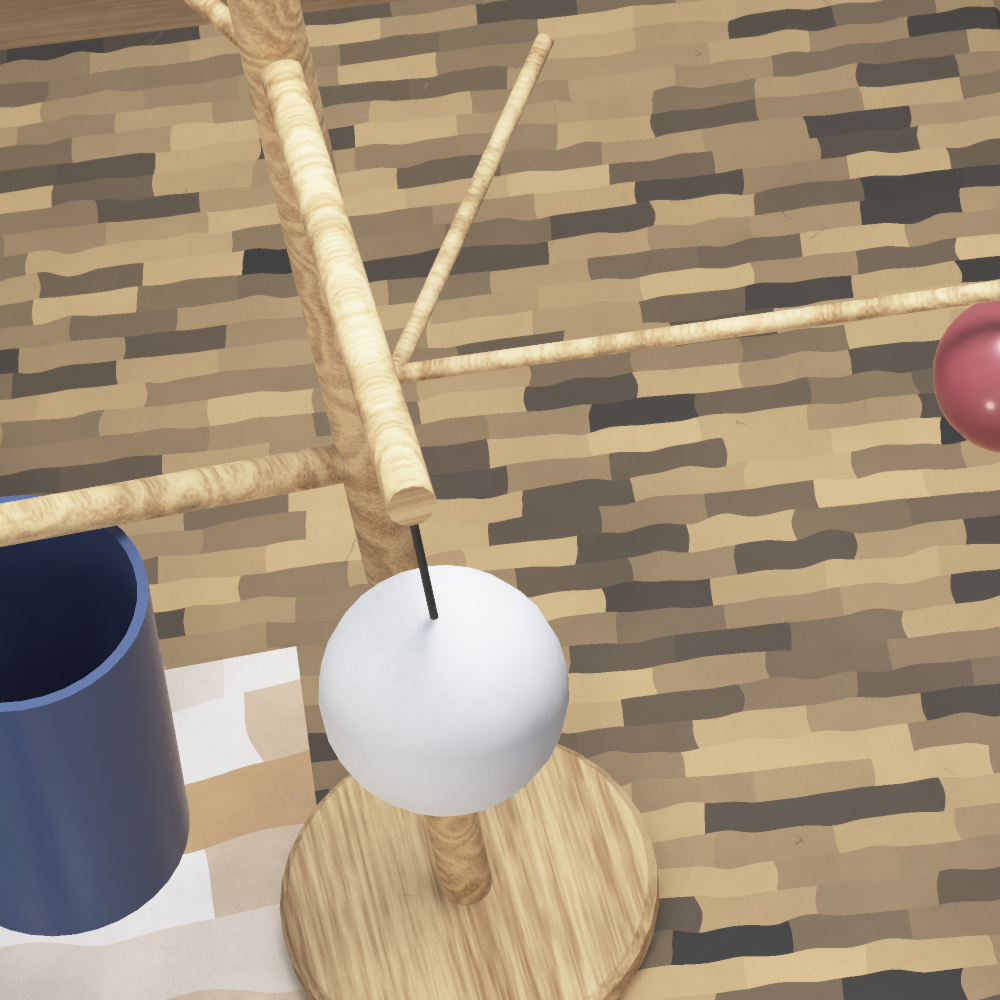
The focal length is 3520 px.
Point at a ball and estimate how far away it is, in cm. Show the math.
Position in the image: (443, 691)
Endpoints: (355, 602), (531, 778)
Size in the image = sqrt((531 - 355)^2 + (778 - 602)^2) = 249 px
Physical size ≈ 5.6 cm
Distance = focal length * physical size / size in the image = 3520 * 5.6 / 249 = 79.2 cm
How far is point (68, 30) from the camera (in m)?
2.387
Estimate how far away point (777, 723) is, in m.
1.215
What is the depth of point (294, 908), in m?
1.174
